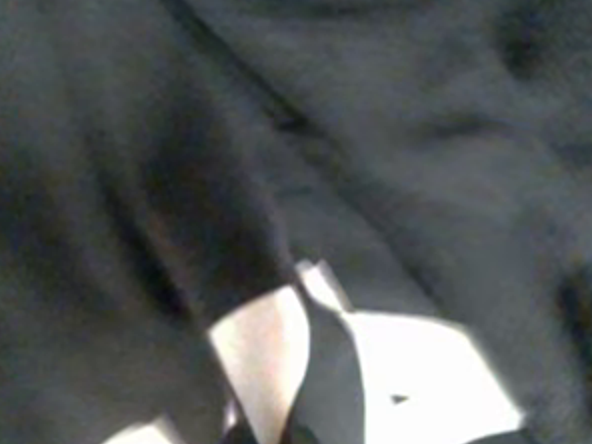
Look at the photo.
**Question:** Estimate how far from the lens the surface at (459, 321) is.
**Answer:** Depth: 5.0 in.

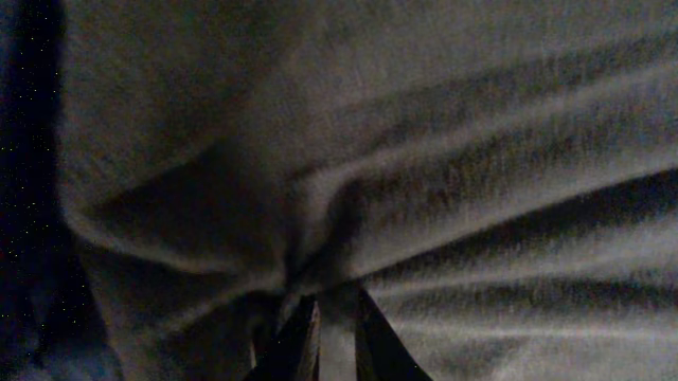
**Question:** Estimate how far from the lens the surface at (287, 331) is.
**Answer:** Depth: 2.8 in.

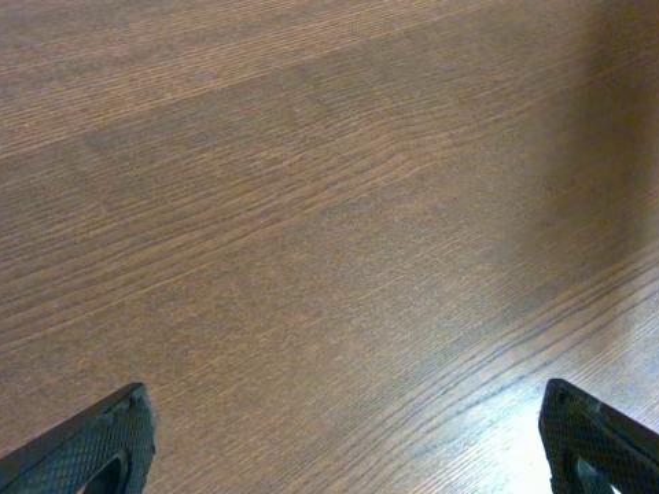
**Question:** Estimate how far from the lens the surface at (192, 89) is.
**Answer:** Depth: 11.7 in.

